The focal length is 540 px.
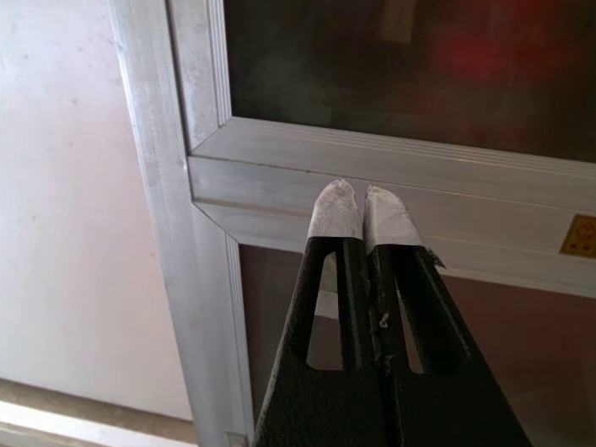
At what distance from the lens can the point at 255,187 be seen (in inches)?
14.99

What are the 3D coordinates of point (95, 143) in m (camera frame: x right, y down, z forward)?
(-0.248, -0.098, 0.677)

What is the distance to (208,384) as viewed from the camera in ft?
1.794

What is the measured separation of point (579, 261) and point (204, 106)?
264 mm

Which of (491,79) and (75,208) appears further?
(75,208)

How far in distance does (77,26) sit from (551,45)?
489 millimetres

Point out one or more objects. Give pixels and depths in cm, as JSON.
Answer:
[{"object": "silver crossbar", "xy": [488, 196], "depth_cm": 34.1}]

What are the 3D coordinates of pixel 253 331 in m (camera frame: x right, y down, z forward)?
(-0.039, 0.093, 0.477)

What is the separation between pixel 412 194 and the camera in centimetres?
35.2

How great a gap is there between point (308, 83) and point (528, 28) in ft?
0.413

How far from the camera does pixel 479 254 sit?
366 mm

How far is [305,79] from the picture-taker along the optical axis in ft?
1.081

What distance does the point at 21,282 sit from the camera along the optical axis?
89.6 centimetres

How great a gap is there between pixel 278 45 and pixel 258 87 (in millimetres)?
30

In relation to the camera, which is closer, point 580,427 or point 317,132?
point 317,132

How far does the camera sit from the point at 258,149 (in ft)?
1.191

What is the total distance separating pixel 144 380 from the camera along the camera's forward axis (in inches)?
39.16

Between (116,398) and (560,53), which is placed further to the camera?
(116,398)
